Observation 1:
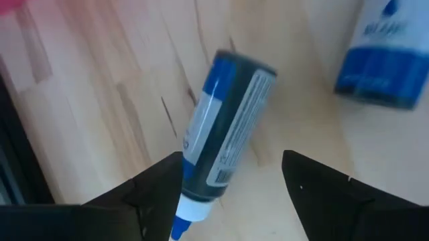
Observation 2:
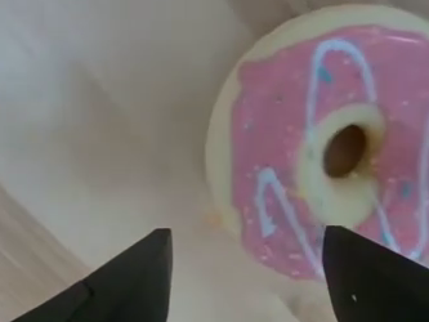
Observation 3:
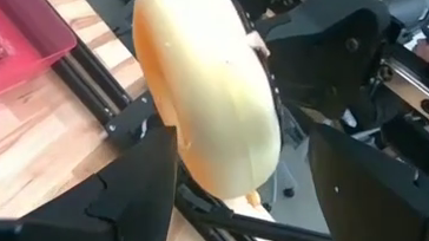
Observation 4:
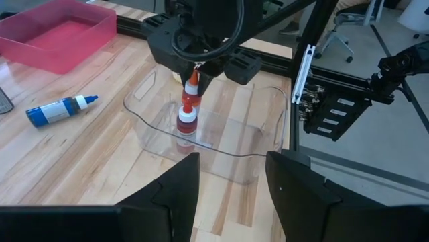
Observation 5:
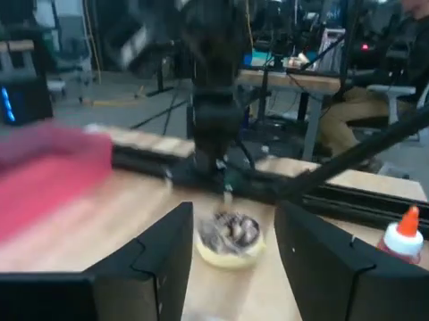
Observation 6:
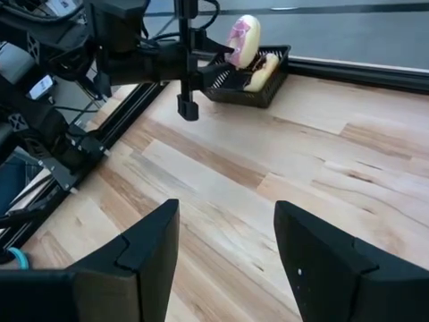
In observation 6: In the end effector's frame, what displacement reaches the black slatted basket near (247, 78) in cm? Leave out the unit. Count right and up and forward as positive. [+6.8, +1.4, +42.4]
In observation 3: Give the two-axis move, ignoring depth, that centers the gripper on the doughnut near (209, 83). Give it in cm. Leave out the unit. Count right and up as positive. [-1.1, +1.6]
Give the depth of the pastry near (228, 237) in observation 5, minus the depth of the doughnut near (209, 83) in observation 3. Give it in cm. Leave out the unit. 25.3
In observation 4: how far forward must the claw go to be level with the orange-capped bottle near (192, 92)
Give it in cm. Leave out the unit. 26.0
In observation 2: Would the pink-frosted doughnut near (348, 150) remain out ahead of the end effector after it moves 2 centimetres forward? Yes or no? Yes
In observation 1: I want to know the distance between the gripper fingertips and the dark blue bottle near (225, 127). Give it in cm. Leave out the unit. 1.8
